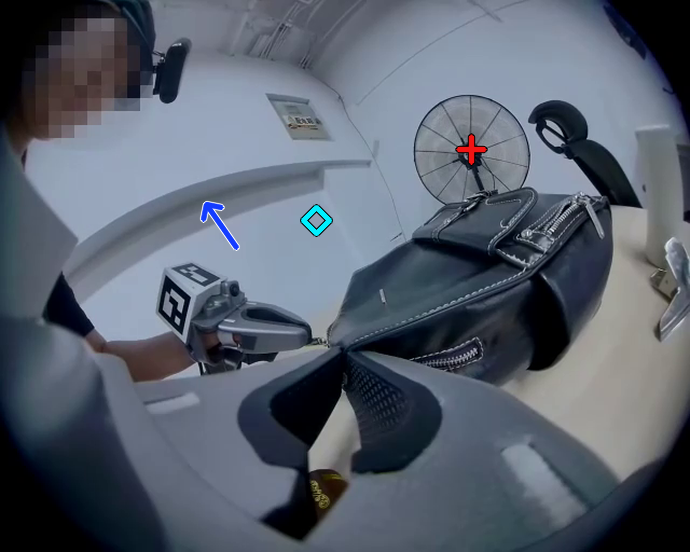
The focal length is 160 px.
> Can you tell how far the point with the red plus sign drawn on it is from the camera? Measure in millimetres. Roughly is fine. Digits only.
737
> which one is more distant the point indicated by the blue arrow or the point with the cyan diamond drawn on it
point with the cyan diamond drawn on it
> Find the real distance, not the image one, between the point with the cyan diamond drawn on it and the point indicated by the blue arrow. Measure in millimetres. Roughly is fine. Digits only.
666
